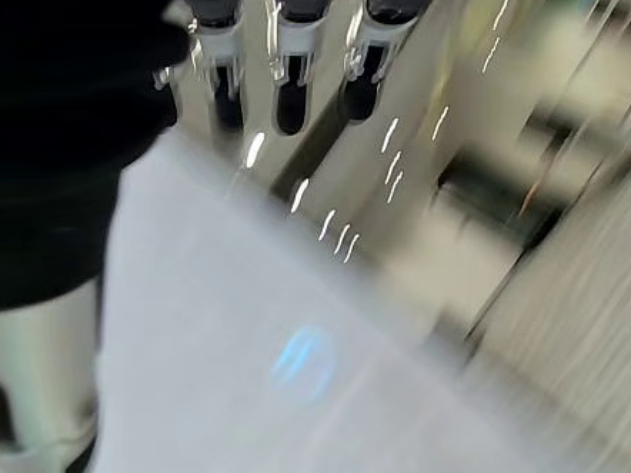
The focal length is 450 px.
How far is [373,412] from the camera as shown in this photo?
1.484 feet

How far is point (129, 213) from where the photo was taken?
0.55 meters

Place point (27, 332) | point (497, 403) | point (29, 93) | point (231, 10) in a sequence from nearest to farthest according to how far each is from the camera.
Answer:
point (29, 93)
point (27, 332)
point (231, 10)
point (497, 403)

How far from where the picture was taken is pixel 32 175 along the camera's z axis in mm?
52

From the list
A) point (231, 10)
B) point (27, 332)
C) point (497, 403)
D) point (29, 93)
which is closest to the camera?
point (29, 93)

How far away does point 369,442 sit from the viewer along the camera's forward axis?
0.45 metres

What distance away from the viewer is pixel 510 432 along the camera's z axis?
1.378 feet

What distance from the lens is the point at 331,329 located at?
47.5 centimetres

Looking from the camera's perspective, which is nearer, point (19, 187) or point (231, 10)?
point (19, 187)

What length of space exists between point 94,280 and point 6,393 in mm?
25

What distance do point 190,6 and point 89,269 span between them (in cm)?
7.1

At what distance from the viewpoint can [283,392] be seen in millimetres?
478

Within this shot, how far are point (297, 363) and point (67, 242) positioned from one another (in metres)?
0.44

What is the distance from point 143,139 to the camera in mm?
68

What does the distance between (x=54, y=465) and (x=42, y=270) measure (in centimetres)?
6.2

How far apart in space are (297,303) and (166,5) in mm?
444

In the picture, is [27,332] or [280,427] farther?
[280,427]

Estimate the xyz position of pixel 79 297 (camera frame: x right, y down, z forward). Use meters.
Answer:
(-0.040, 0.010, 0.072)

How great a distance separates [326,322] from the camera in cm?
47.7

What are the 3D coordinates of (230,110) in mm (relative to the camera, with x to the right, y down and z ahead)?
(-34, -51, 178)

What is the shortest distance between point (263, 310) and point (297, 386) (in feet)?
0.28

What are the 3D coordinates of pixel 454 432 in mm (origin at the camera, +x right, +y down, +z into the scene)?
(121, 174, 432)

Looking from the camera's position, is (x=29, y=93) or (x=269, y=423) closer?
(x=29, y=93)
